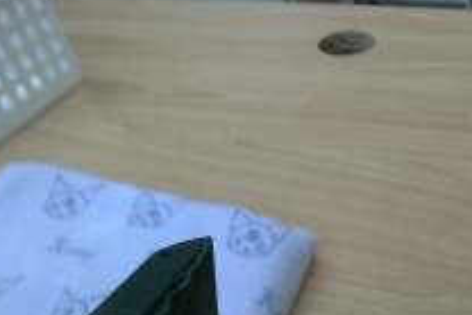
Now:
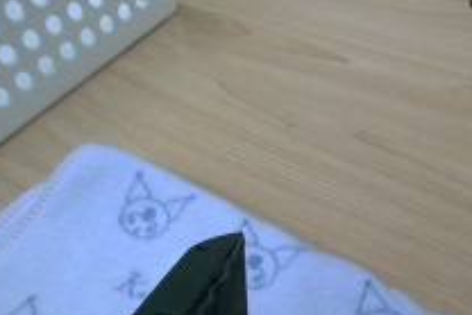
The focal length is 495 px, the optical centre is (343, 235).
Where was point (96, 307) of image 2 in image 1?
[32, 264]
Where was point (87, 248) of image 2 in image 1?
[20, 230]
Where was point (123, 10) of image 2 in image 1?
[35, 80]
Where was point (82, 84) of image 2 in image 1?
[4, 142]
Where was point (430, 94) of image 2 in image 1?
[290, 108]
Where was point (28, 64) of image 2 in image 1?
out of view
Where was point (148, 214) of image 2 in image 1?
[69, 202]
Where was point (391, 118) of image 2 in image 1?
[261, 128]
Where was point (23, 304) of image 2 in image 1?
out of view
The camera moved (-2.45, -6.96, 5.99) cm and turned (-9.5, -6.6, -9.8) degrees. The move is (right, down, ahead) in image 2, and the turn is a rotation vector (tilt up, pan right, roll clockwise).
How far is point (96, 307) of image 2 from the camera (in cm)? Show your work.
Match in image 1: (32, 264)
Lens distortion: small
With the camera's turn undone = (32, 264) rotated by (9.5, 6.6, 9.8) degrees = (110, 137)
Disparity in y = 137 - 307 = -170 px
Pixels from centre = 137 - 235 = -98 px
Depth = (focal length · move down - pixels from centre · move ahead) / disparity = (495 · (-6.96) - (-98) · 5.99) / (-170) = (-3445.2 - (-587.02)) / (-170) = -2858.18 / (-170) = 16.8 cm
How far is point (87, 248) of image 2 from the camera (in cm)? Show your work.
Match in image 1: (20, 230)
Lens distortion: small
With the camera's turn undone = (20, 230) rotated by (9.5, 6.6, 9.8) degrees = (101, 102)
Disparity in y = 102 - 248 = -146 px
Pixels from centre = 102 - 235 = -133 px
Depth = (focal length · move down - pixels from centre · move ahead) / disparity = (495 · (-6.96) - (-133) · 5.99) / (-146) = (-3445.2 - (-796.67)) / (-146) = -2648.53 / (-146) = 18.1 cm
